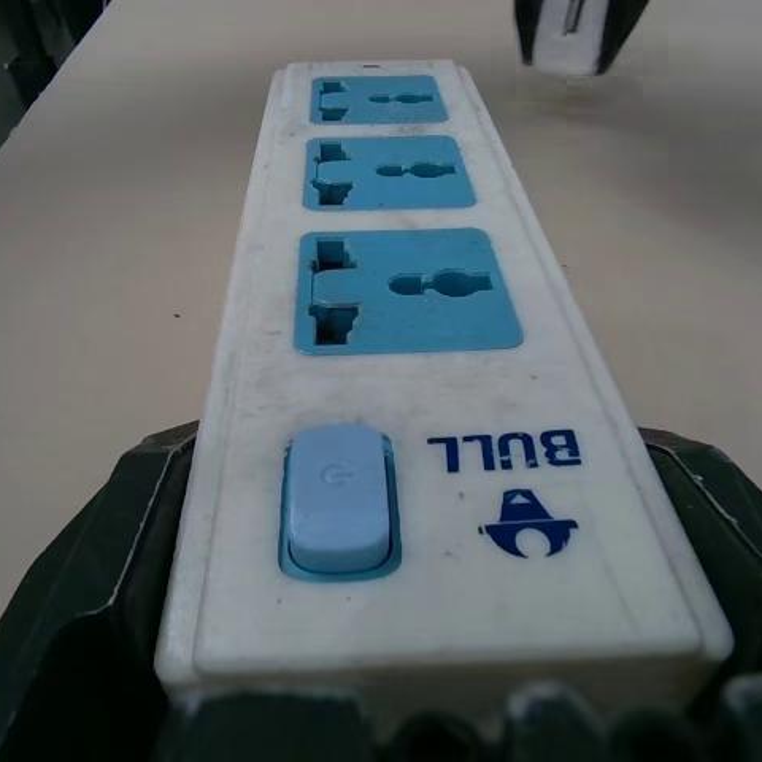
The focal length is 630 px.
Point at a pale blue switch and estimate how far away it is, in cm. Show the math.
Location: (337, 496)
Endpoints: (339, 424), (339, 580)
Apparent size = 580 - 424 = 156 px
True size ≈ 1.7 cm
Distance from the camera = focal length · true size / apparent size = 630 · 1.7 / 156 = 6.9 cm
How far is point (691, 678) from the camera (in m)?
0.06
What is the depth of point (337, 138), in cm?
13.8
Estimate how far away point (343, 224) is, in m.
0.11
